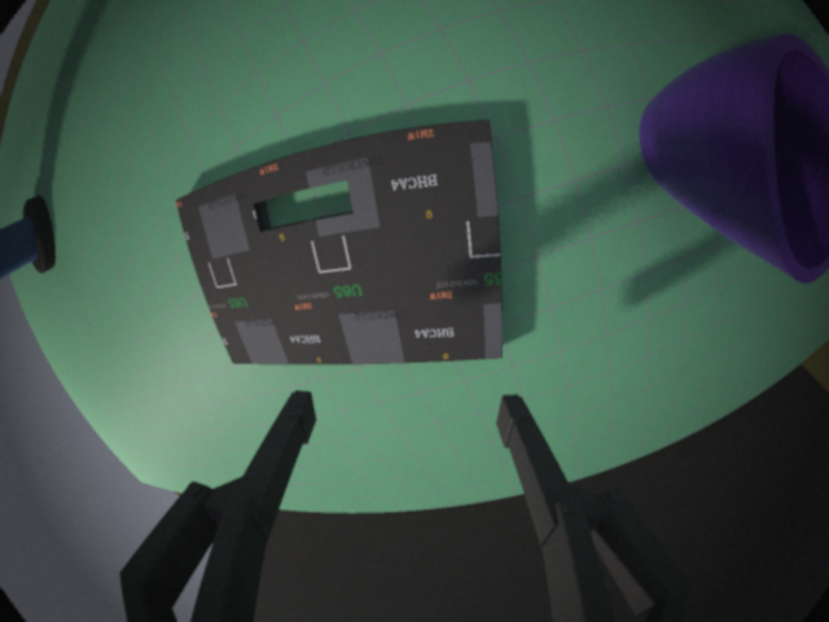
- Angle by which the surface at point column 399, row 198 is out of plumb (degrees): 90
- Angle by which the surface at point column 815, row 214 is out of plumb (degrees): 2
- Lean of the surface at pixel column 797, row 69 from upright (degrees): 2
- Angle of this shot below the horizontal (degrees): 62
